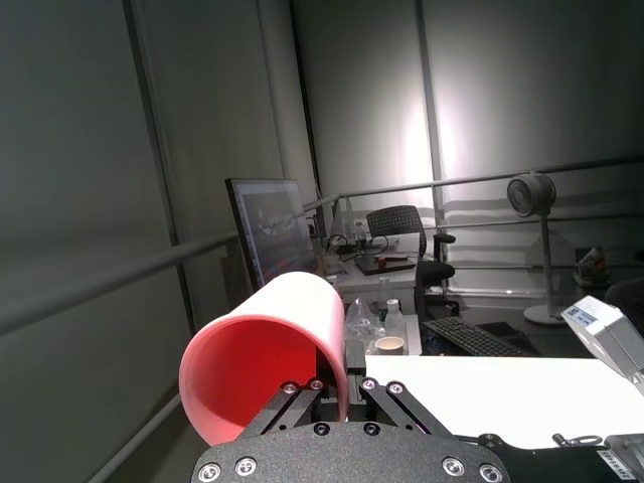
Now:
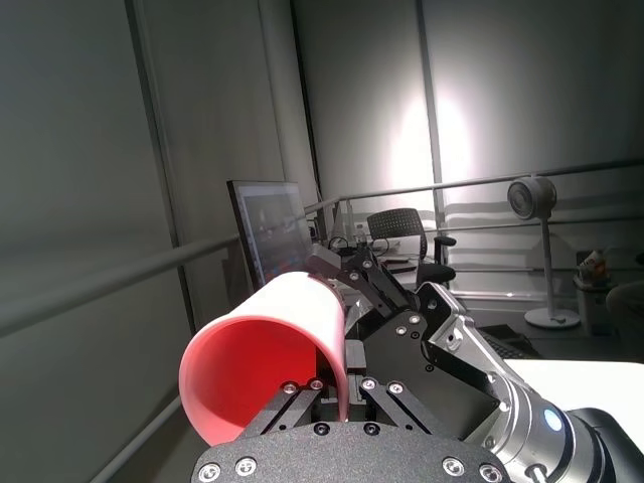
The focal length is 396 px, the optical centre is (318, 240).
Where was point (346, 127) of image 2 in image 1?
[345, 125]
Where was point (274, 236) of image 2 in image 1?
[273, 234]
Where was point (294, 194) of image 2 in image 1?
[293, 192]
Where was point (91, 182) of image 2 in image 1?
[89, 181]
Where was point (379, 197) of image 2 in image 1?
[379, 195]
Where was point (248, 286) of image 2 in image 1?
[246, 284]
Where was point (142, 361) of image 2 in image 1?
[141, 360]
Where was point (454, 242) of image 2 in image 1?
[453, 239]
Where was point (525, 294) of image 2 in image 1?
[524, 291]
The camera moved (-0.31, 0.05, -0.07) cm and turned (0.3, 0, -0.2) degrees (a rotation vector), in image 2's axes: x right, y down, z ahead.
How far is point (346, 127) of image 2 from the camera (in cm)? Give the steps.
Same point in image 1: (345, 125)
Lens distortion: small
Corrected for the turn = (345, 125) rotated by (-0.3, 0, 0.2) degrees = (345, 127)
Disparity in x = 345 - 346 = -1 px, too small to triangulate
Depth ≈ 323.6 cm
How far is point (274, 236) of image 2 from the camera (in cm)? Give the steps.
Same point in image 1: (273, 234)
Lens distortion: small
Corrected for the turn = (273, 234) rotated by (-0.3, 0, 0.2) degrees = (273, 236)
Disparity in x = 273 - 274 = -1 px, too small to triangulate
Depth ≈ 128.8 cm
